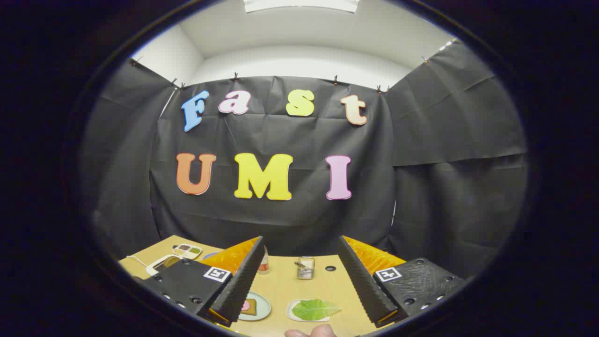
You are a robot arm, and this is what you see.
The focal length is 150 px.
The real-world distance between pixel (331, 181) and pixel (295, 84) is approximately 0.844 m.
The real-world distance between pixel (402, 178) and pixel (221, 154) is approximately 1.188 m.
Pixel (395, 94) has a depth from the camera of 0.830 m.
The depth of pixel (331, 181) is 0.912 m.
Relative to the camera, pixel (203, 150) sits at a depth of 0.838 m.
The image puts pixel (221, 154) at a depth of 0.860 m.
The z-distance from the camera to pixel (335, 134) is 0.938 m.
